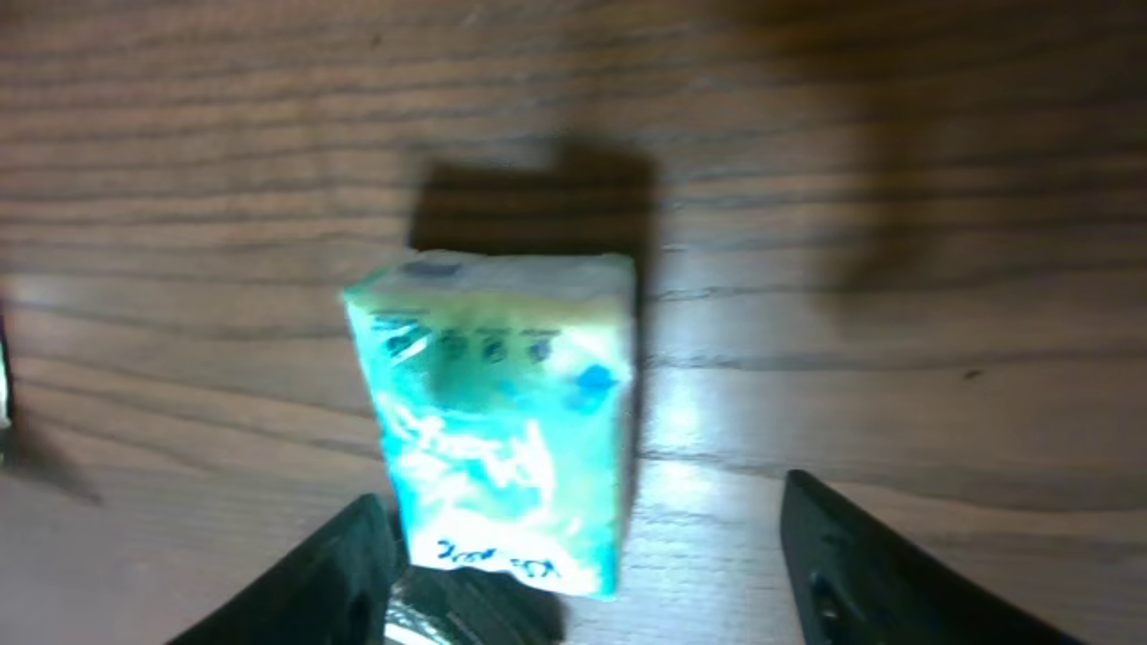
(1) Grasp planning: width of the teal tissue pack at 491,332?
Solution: ~4.4 centimeters.
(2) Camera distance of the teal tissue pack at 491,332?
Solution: ~9.6 centimeters.
